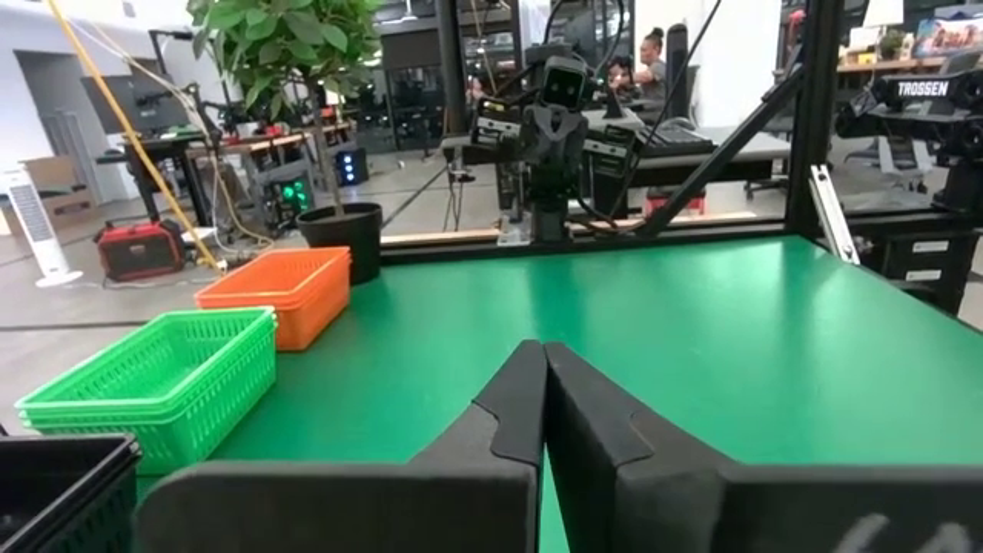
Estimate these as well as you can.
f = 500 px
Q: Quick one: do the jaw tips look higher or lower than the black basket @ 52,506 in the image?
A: higher
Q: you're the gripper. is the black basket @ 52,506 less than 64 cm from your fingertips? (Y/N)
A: Y
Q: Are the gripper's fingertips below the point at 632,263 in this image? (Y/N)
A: Y
